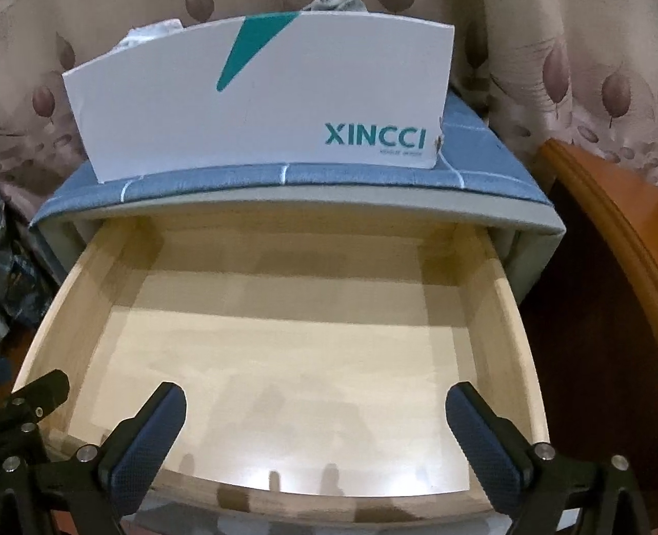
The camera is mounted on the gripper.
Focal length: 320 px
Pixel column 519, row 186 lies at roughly 22.0 centimeters from the camera.
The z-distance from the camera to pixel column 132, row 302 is 29.6 centimeters.
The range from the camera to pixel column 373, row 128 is 20.7 centimeters.
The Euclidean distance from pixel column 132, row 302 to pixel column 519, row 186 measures 39.4 centimeters.
